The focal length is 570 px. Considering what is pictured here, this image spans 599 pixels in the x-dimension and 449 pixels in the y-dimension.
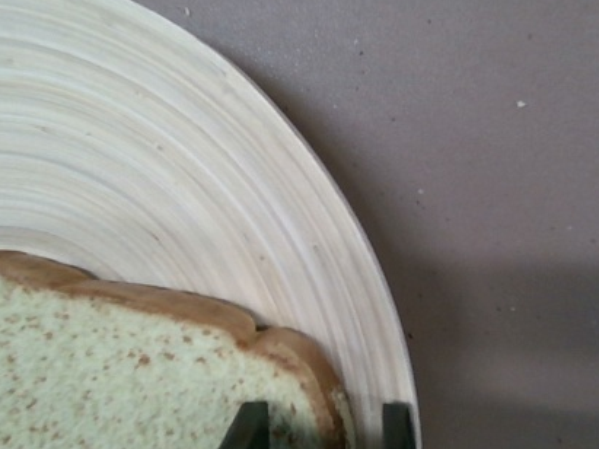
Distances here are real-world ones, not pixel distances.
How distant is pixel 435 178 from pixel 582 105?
0.054m

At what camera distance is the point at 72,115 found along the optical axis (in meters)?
0.193

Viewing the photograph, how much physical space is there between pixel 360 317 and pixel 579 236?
8.0cm

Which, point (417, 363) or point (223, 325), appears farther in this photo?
point (417, 363)

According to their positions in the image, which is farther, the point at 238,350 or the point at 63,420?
the point at 63,420

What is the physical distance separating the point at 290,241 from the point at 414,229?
0.047 m

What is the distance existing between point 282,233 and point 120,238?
0.061 m

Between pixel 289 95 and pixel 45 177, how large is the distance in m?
0.088

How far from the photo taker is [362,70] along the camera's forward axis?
0.637 ft

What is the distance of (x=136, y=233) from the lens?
198 millimetres

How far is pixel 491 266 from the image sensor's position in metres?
0.188

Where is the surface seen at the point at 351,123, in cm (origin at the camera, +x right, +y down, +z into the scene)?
(1.8, -3.5, 19.6)

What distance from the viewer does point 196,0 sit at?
0.680 feet

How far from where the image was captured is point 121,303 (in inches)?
7.14

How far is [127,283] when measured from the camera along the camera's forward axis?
0.202 m

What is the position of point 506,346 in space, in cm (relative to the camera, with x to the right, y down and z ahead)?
(7.2, 4.2, 18.9)

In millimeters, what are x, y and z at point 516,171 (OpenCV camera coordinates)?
(73, -18, 184)

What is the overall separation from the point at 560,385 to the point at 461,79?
11.1 cm

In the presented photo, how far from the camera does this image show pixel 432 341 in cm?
19.5

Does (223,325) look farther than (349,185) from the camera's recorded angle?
No

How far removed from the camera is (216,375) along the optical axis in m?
0.171
